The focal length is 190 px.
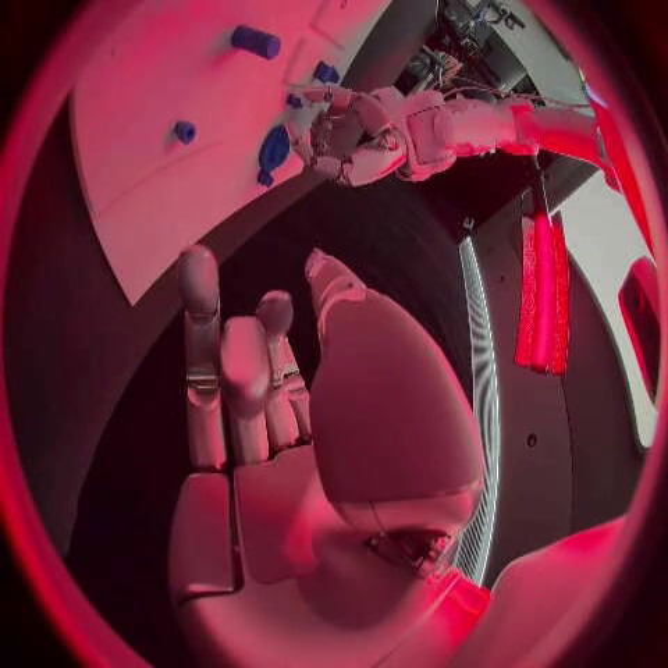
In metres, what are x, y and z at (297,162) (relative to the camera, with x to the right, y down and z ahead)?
(-0.068, -0.280, 0.323)

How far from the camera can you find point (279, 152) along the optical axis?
222mm

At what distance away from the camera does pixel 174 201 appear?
0.421 feet

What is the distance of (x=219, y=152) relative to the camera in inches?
5.66

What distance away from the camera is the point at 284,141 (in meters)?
0.216

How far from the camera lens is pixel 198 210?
0.171 meters

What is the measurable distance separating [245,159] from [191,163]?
8.9 cm

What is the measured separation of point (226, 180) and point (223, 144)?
0.154ft

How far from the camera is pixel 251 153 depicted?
0.191 m

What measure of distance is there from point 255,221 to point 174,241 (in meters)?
0.199

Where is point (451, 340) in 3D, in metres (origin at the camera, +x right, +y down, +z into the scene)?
(1.196, 0.063, 1.627)

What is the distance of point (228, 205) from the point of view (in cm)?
22.2

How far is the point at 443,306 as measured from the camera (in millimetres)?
1713

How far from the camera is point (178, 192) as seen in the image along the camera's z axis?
12.8 cm

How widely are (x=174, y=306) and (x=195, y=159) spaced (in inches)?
7.00

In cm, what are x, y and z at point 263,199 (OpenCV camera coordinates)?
(-12.7, -20.3, 31.2)

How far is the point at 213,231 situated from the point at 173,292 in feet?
0.302
